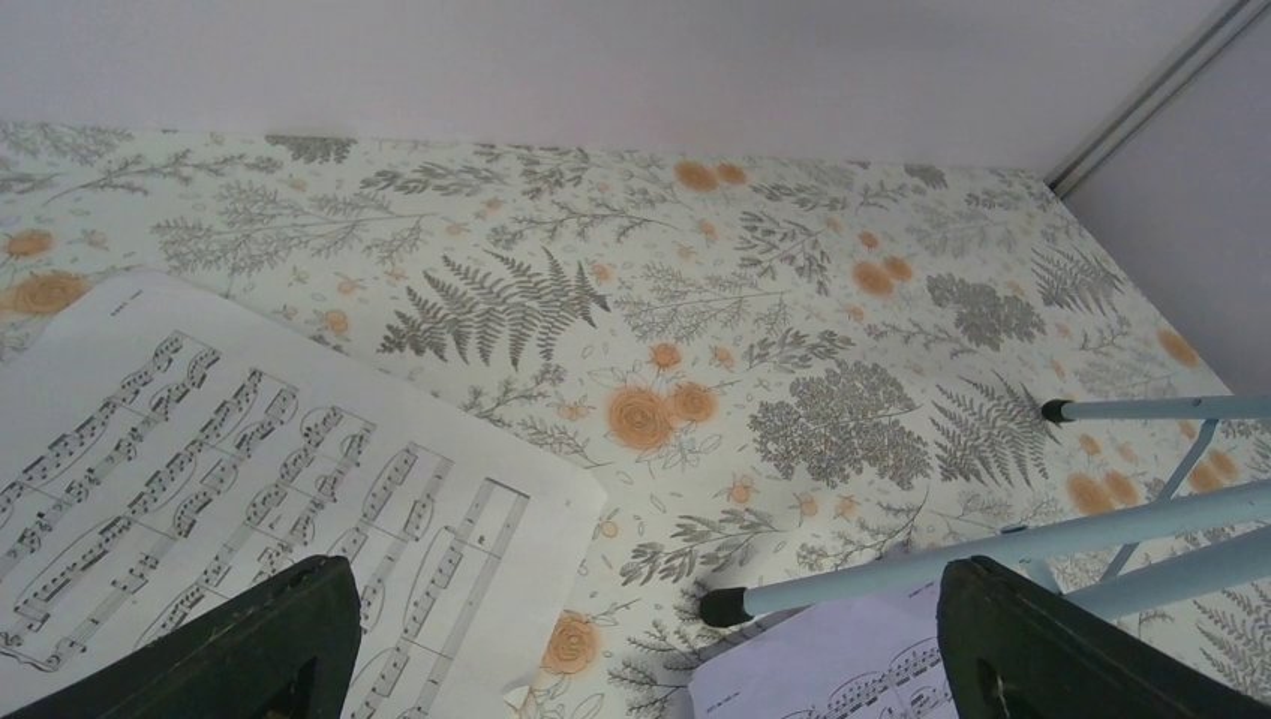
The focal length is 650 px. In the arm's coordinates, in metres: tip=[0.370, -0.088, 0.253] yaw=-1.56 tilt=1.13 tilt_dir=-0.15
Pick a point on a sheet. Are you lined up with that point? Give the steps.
Sheet: at (213, 453)
Where the gripper would land, going straight down: below the image
Error right in the image ≈ -0.152 m
Error up in the image ≈ 0.129 m
Image right, in the arm's axes = (cos(yaw), sin(yaw)) = (cos(-1.56), sin(-1.56)) = (0.011, -1.000)
Image up, in the arm's axes = (-sin(yaw), cos(yaw)) = (1.000, 0.011)
Move = error right × image right + error up × image up = -0.152 × (0.011, -1.000) + 0.129 × (1.000, 0.011) = (0.127, 0.153) m
Target = tip + move = (0.370, -0.088) + (0.127, 0.153) = (0.497, 0.065) m
Length of the move = √(0.127² + 0.153²) = 0.199 m
Lined up (within 0.02 m)? 0.199 ≥ 0.02, so no
